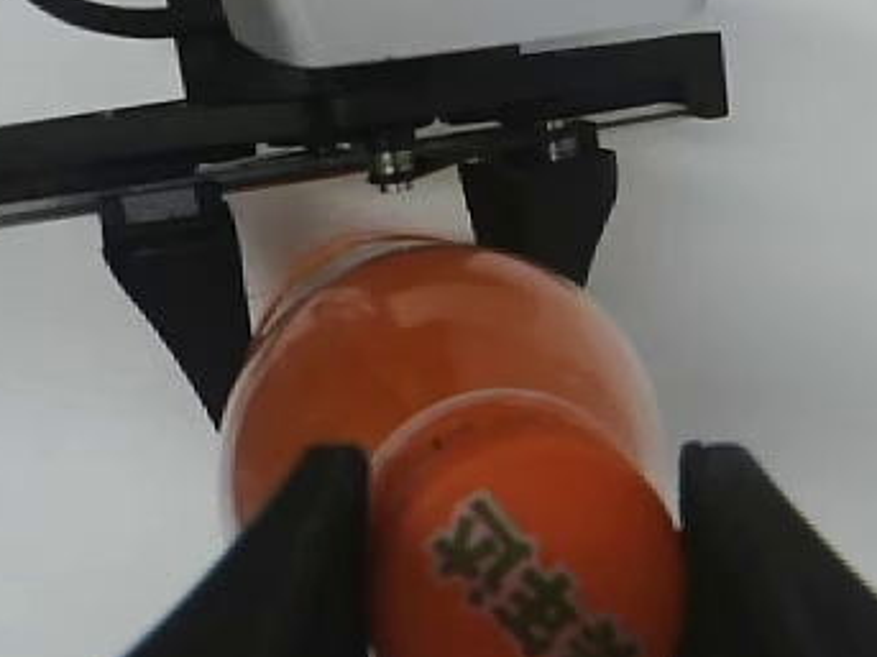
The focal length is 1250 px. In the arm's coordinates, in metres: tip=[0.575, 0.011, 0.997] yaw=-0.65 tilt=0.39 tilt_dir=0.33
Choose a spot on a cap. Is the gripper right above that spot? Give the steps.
Cap: pixel (527, 599)
Spot straight below the gripper: (528, 542)
Error right in the picture ≈ -0.004 m
Error up in the picture ≈ 0.000 m
Picture right, in the arm's axes = (cos(yaw), sin(yaw)) = (cos(-0.65), sin(-0.65)) = (0.796, -0.605)
Picture up, in the arm's axes = (-sin(yaw), cos(yaw)) = (0.605, 0.796)
Move = error right · picture right + error up · picture up = -0.004 · (0.796, -0.605) + 0.000 · (0.605, 0.796) = (-0.003, 0.002) m
Target = tip + move = (0.575, 0.011) + (-0.003, 0.002) = (0.572, 0.013) m
Length of the move = √((-0.003)² + 0.002²) = 0.004 m
Lined up (within 0.02 m)? 0.004 < 0.02, so yes
